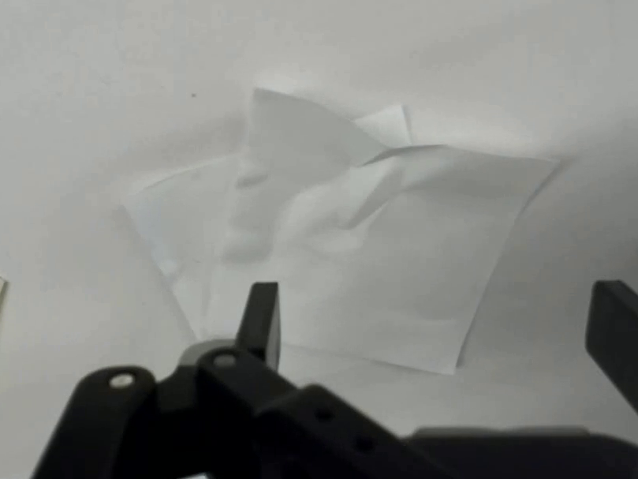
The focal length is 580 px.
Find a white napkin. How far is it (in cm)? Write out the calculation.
Location: (368, 219)
Opposite edges: (133, 198), (499, 252)
Span in the image = sqrt((499 - 133)^2 + (252 - 198)^2) = 370 px
Physical span ≈ 16.3 cm
Distance = focal length * physical span / span in the image = 580 * 16.3 / 370 = 25.6 cm
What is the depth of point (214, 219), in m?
0.251
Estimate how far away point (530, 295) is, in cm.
27.5
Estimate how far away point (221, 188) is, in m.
0.244
